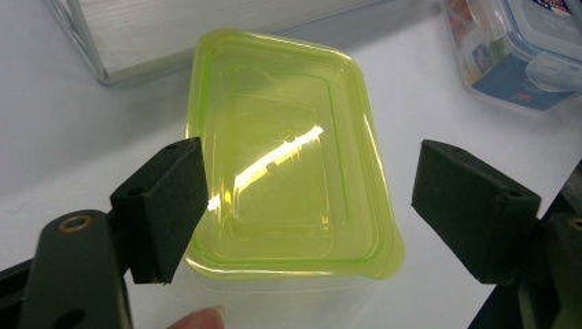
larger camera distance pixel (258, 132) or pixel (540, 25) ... Pixel (540, 25)
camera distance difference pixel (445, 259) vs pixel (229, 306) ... 5.2 cm
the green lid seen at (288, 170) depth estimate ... 16.5 cm
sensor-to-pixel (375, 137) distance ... 18.3 cm
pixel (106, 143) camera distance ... 18.5 cm
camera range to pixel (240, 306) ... 16.4 cm
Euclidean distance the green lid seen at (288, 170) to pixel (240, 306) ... 8.0 cm
